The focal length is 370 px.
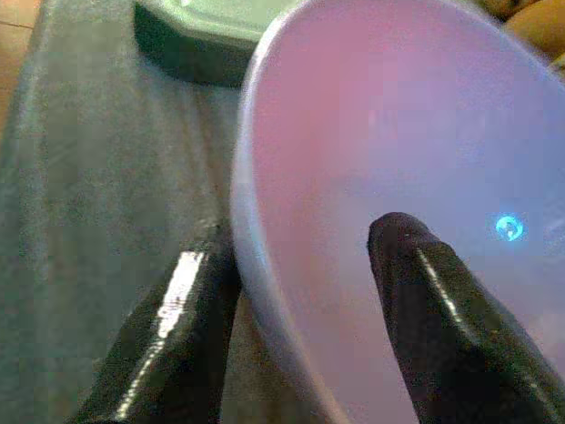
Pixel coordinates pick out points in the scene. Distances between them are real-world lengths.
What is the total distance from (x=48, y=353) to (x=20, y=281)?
2.1 cm

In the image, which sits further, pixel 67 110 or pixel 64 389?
pixel 67 110

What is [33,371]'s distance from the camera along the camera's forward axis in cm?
8.6

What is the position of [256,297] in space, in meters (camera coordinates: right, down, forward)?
(-0.005, 0.017, 0.072)

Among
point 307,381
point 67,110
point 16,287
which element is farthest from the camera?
point 67,110

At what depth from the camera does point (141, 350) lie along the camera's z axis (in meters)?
0.059

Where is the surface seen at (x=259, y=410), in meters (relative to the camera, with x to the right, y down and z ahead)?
(-0.006, 0.051, 0.095)

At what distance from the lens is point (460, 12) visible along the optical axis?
5.58 inches

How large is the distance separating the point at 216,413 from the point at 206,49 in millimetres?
127

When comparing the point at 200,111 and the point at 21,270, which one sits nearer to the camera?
the point at 21,270

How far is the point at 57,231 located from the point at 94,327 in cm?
3.1

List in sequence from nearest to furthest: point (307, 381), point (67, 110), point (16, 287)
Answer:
1. point (307, 381)
2. point (16, 287)
3. point (67, 110)

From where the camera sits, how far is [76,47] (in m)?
0.144

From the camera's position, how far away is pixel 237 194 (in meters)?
0.077

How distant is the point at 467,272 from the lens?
0.226 ft

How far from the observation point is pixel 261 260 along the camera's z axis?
0.068m

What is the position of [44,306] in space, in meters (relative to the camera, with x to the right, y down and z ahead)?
(-0.061, 0.024, 0.093)

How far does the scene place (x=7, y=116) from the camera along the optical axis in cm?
12.0

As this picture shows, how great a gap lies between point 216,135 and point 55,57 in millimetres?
67

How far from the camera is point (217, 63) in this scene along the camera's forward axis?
0.150m

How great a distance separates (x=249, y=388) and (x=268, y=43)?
0.091 metres

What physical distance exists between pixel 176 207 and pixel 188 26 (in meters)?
0.075
